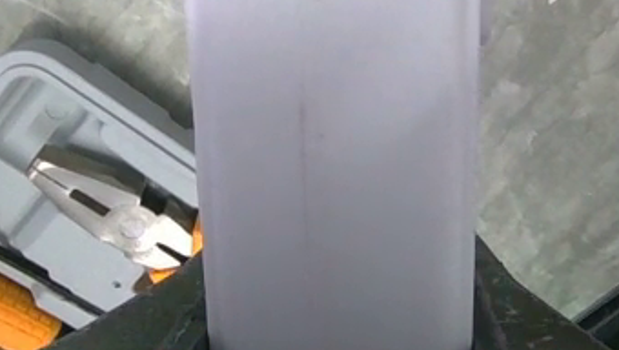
Prompt: What's the depth of the spot at pixel (13, 30) in this frame?
Response: approximately 26.5 centimetres

Prompt: what is distance of the spot at pixel (295, 55) to the camera
Response: approximately 7.4 centimetres

Prompt: Now find how far the spot at pixel (124, 188) is from the spot at pixel (217, 195).
Response: approximately 19.7 centimetres

Prompt: How much larger is the depth of the spot at pixel (599, 241) than that of the spot at pixel (217, 195)?
Response: approximately 22.6 centimetres

Prompt: the spot at pixel (253, 55) or the spot at pixel (124, 188) nearer to camera
Response: the spot at pixel (253, 55)

Prompt: Camera-to-spot at pixel (343, 154) range?
Response: approximately 7.7 centimetres

